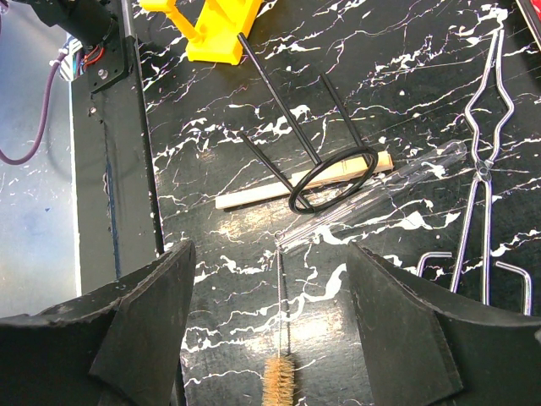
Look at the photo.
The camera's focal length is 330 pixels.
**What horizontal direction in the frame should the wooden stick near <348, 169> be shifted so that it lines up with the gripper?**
Left

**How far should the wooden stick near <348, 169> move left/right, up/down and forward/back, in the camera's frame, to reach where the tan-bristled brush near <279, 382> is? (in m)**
0.061 m to the left, then 0.178 m down, then 0.020 m back

